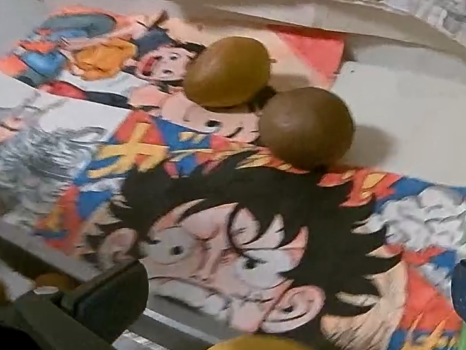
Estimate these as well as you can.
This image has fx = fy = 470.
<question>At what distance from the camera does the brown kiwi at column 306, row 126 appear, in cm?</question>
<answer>~30.3 centimetres.</answer>
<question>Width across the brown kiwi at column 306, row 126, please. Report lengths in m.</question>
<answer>~0.062 metres.</answer>
